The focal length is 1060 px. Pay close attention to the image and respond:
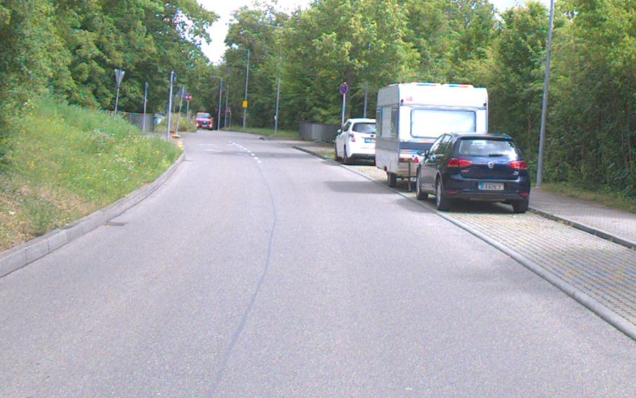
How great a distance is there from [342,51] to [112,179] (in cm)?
2321

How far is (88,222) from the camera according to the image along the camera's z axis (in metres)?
15.2

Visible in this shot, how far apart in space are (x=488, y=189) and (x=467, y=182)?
0.42 m

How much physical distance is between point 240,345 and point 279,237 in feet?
24.4

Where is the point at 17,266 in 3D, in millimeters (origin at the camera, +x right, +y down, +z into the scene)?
(-3097, 659, 11376)

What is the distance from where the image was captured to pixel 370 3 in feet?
145

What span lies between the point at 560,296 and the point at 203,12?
6017 centimetres

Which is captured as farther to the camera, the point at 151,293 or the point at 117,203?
the point at 117,203

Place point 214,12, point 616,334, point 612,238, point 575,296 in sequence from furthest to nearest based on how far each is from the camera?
point 214,12
point 612,238
point 575,296
point 616,334

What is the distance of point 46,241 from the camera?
12842 mm

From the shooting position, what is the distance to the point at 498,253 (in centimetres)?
1346

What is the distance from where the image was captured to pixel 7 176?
588 inches

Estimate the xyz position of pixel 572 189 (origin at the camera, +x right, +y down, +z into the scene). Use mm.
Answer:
(6281, -217, 25752)

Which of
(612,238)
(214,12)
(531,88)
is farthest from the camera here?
(214,12)

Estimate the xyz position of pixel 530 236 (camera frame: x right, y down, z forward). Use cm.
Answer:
(316, 53, 1563)

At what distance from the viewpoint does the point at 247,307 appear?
9671mm

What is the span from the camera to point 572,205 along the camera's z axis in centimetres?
2140

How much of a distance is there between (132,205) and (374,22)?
85.1 feet

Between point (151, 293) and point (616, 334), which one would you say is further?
point (151, 293)

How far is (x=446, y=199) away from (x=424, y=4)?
4222 centimetres

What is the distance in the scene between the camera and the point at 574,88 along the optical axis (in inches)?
1065

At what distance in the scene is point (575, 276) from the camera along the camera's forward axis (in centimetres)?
1124

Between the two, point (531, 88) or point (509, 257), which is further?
point (531, 88)
